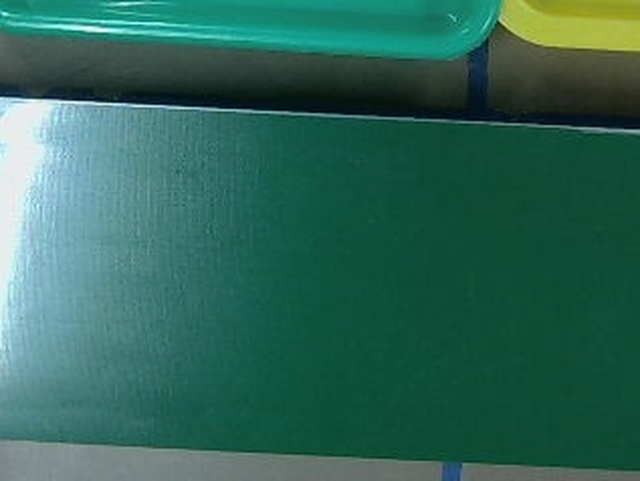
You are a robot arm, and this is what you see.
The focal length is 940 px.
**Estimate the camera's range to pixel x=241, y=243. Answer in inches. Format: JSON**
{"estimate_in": 16.3}

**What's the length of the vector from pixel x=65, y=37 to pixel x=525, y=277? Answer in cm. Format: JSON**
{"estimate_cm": 23.9}

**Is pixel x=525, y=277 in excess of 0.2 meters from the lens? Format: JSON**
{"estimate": true}

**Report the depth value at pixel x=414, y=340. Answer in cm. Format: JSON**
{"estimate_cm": 41.3}

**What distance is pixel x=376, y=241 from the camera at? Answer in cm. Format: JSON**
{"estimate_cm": 40.7}

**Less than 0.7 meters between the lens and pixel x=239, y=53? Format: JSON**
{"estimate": true}

